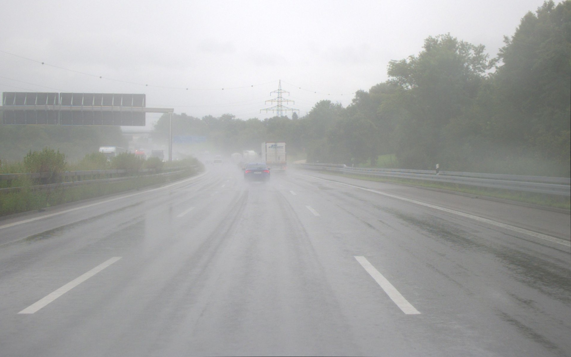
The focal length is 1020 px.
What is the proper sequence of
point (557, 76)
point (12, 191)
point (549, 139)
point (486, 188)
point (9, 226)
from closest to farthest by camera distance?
point (9, 226), point (12, 191), point (486, 188), point (549, 139), point (557, 76)

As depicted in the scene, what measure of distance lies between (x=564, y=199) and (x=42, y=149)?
1799cm

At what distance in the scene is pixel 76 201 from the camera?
121 ft

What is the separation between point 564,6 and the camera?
3087 inches

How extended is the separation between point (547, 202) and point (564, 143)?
3346 centimetres

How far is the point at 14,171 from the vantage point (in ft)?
115

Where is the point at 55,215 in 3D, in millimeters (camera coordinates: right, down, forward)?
(-6414, 1136, 28643)

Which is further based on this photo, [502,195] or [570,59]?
[570,59]

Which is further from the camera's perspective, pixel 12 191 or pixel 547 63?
pixel 547 63

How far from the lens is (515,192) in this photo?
38.7 metres

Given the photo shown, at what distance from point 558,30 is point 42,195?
177 feet

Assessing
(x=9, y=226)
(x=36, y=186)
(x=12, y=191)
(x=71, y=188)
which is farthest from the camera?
(x=71, y=188)

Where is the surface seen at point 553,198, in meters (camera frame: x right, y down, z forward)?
(8.73, 0.77, 32.96)

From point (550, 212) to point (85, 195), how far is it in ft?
58.9

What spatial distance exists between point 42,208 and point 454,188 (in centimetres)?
2185

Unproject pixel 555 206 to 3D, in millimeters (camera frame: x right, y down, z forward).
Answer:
(8180, 932, 30631)

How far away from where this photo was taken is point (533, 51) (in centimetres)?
7730

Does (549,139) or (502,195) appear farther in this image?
(549,139)

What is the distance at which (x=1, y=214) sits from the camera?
26.6m

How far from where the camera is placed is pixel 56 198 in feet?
110

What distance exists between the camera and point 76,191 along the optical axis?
36.3 metres

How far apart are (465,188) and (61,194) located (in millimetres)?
18875

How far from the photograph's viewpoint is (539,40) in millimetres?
76331
